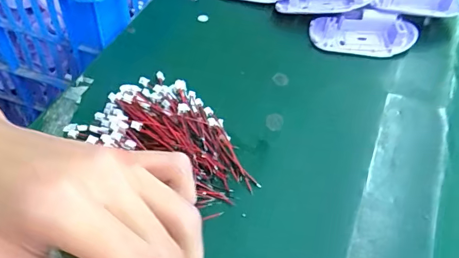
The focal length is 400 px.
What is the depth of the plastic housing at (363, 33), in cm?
38.0
